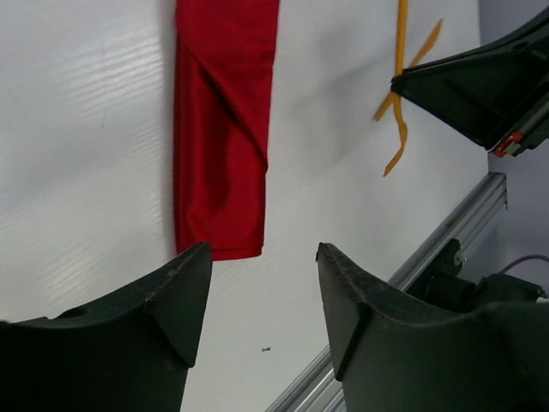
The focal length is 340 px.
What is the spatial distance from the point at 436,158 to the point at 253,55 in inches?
13.84

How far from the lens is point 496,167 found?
0.656 meters

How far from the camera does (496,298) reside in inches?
17.44

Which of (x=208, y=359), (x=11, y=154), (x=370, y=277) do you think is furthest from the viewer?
(x=208, y=359)

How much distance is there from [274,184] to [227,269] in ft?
0.303

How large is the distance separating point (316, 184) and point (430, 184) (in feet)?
0.775

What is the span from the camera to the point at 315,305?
39.5 centimetres

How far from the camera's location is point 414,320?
63 millimetres

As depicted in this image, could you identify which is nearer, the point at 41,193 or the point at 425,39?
the point at 41,193

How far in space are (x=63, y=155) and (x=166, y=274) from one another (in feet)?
0.545

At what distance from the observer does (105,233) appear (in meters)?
0.242

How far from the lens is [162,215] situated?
266 millimetres

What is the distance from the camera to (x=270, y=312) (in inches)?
13.92

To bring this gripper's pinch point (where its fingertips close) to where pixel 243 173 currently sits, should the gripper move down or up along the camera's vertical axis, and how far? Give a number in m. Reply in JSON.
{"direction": "up", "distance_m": 0.047}

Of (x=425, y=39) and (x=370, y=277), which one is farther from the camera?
(x=425, y=39)

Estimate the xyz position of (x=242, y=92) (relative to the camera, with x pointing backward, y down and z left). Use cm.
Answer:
(-26.0, -9.2, 2.7)

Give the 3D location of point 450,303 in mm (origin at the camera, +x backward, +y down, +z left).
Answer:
(-490, 136, -256)

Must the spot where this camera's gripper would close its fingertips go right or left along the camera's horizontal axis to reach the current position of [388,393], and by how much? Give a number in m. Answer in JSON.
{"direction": "right", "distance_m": 0.028}

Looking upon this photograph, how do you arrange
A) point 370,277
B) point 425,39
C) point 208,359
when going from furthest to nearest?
1. point 425,39
2. point 208,359
3. point 370,277

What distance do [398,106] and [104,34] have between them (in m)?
0.326

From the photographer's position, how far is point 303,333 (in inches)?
15.39

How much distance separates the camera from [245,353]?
0.343 meters

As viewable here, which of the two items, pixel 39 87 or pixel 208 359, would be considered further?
pixel 208 359

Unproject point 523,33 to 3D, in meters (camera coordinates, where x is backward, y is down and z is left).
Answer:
(-0.224, -0.120, -0.166)

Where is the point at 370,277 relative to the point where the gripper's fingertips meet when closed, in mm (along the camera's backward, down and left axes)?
(50, 4, -34)

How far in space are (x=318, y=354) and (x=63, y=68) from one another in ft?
1.269

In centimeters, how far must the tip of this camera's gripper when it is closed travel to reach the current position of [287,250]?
20.5
